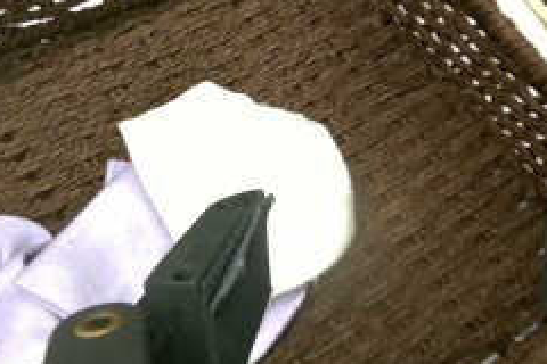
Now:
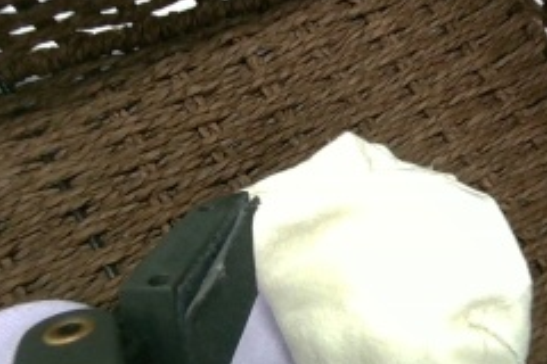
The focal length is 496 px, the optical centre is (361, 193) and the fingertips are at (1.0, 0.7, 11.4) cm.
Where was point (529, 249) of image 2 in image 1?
[363, 166]
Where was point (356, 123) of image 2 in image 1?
[231, 83]
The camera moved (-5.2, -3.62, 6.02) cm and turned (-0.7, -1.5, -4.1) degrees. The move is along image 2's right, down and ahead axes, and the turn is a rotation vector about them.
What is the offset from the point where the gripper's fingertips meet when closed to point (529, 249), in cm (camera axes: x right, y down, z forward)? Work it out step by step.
Match in image 1: (363, 166)
Lens distortion: small
Without the rotation = (363, 166) rotated by (0.7, 1.5, 4.1) degrees = (378, 161)
Shift in x = 378 - 529 = -151 px
Pixels from centre = 378 - 361 = 17 px
Depth = (focal length × move right - pixels from centre × move ahead) / shift = (496 × (-5.2) - 17 × 6.02) / (-151) = (-2579.2 - 102.34) / (-151) = -2681.54 / (-151) = 17.8 cm
Right of the camera = (x - centre x) × depth / focal length = (529 - 361) × 17.8 / 496 = 6.0 cm
Down from the camera = (y - centre y) × depth / focal length = (249 - 193) × 17.8 / 496 = 2.0 cm
Offset = (right, down, depth) - fingertips = (6.0, 2.0, 17.8) - (1.0, 0.7, 11.4) = (5.0, 1.3, 6.4) cm
Between the fingers? no
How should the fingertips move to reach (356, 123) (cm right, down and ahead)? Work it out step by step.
Match in image 1: (231, 83)
Lens distortion: small
Without the rotation = (231, 83) rotated by (0.7, 1.5, 4.1) degrees = (253, 69)
Shift in x = 253 - 356 = -103 px
Pixels from centre = 253 - 361 = -108 px
Depth = (focal length × move right - pixels from centre × move ahead) / shift = (496 × (-5.2) - (-108) × 6.02) / (-103) = (-2579.2 - (-650.16)) / (-103) = -1929.04 / (-103) = 18.7 cm
Right of the camera = (x - centre x) × depth / focal length = (356 - 361) × 18.7 / 496 = -0.2 cm
Down from the camera = (y - centre y) × depth / focal length = (123 - 193) × 18.7 / 496 = -2.6 cm
Offset = (right, down, depth) - fingertips = (-0.2, -2.6, 18.7) - (1.0, 0.7, 11.4) = (-1.2, -3.3, 7.3) cm
Between the fingers? no
